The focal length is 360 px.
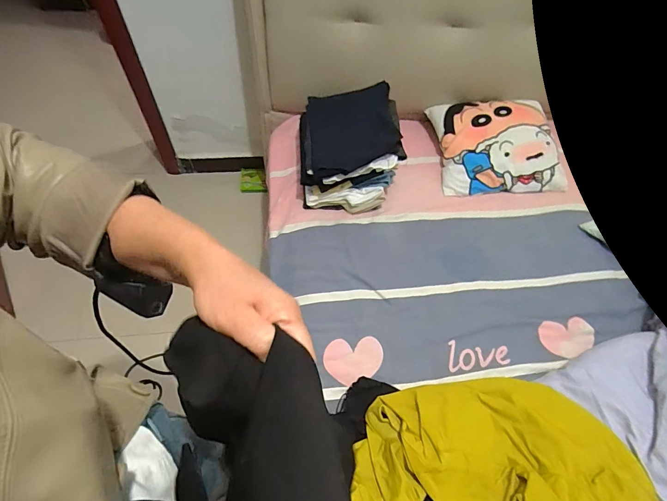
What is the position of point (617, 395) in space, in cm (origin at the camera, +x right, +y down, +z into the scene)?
(59.5, 30.3, 75.7)

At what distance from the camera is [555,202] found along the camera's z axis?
119.7 centimetres

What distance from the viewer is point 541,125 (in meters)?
1.210

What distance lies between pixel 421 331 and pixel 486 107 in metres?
0.808

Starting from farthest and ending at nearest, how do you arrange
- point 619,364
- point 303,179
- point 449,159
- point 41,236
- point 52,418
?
point 449,159, point 303,179, point 619,364, point 41,236, point 52,418

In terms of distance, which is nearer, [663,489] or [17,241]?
[17,241]

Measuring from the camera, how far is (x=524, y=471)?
0.650 m

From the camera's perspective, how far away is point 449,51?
5.009ft

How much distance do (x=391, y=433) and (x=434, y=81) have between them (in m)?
1.450

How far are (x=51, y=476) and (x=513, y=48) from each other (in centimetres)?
186.7

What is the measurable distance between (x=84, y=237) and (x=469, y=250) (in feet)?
3.295

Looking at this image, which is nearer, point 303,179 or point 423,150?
point 303,179

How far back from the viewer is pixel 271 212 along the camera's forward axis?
44.94 inches

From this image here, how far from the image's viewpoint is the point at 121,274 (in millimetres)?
308

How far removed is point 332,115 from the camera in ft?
3.752

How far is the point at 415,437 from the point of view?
69.8 cm

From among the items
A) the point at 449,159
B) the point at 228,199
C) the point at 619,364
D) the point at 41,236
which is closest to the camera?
the point at 41,236

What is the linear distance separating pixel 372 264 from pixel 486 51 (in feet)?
3.723

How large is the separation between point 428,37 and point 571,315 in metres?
1.218

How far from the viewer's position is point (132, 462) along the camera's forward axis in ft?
1.146

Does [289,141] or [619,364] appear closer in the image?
[619,364]

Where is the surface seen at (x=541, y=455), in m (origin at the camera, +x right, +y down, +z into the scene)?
(0.384, 0.380, 0.670)

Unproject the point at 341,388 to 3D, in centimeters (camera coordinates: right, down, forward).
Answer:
(1.7, 31.5, 82.4)
